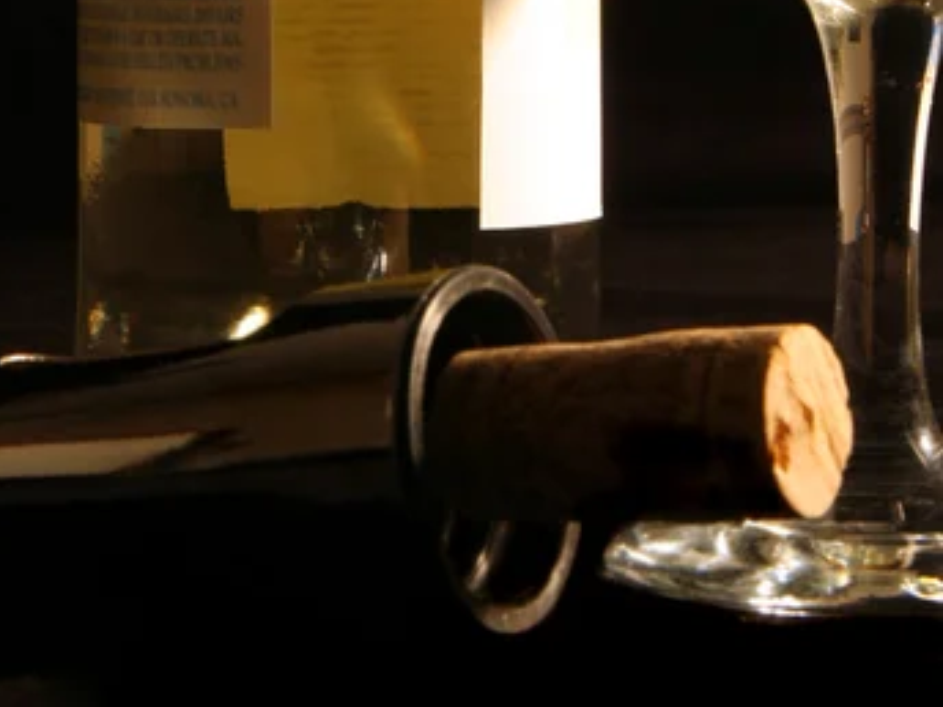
bigger of the cork and the cork end grain: cork
width across the cork (cm): 2
the cork depth (from camera) (cm): 58
